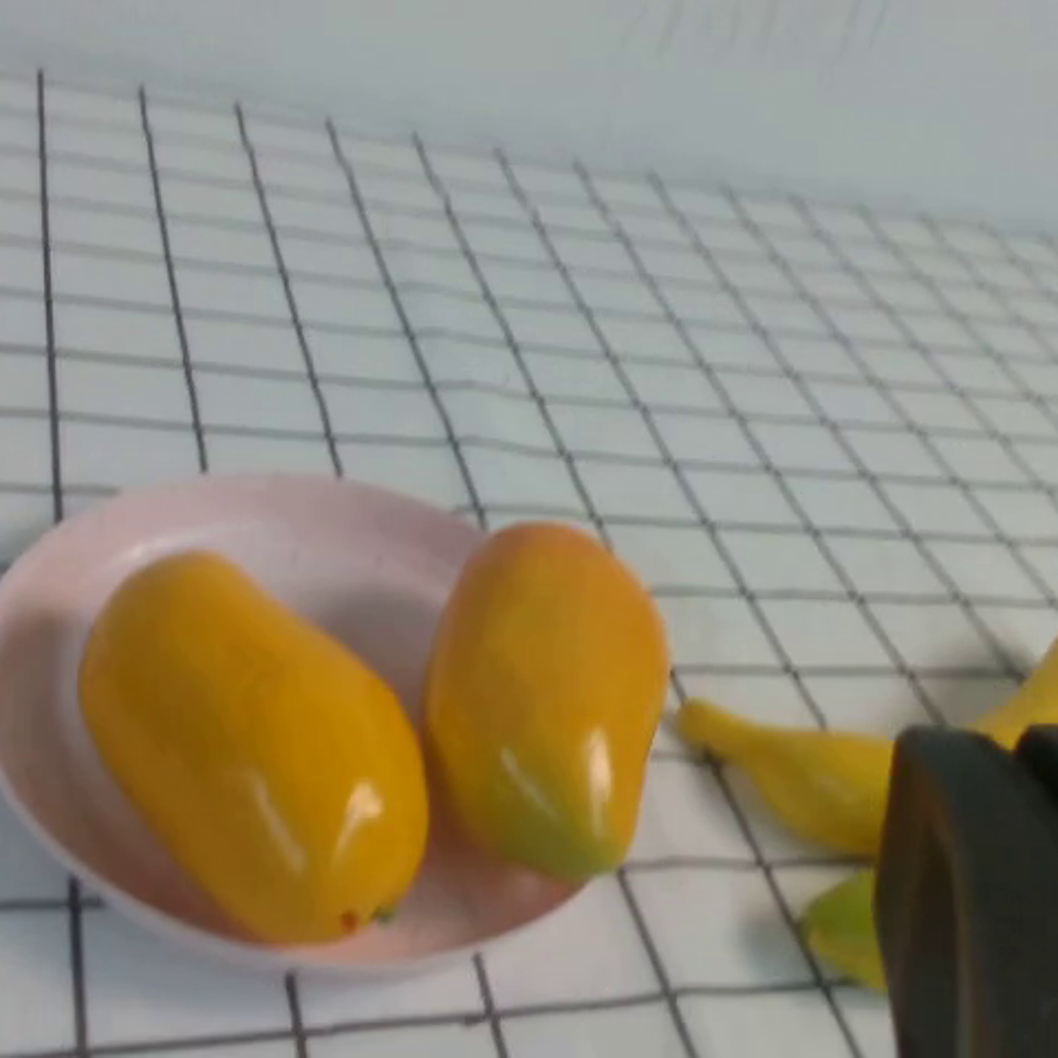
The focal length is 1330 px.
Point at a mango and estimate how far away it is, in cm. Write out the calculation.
Location: (263, 750)
Opposite edges: (159, 835), (353, 655)
Apparent size = sqrt((353 - 159)^2 + (835 - 655)^2) = 265 px
Actual size ≈ 6.2 cm
Distance = focal length * actual size / apparent size = 1330 * 6.2 / 265 = 31.1 cm
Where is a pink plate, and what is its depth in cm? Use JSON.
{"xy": [364, 560], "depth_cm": 43.4}
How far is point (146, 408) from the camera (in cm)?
47.3
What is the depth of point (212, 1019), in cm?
30.6
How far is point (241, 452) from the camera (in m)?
0.467
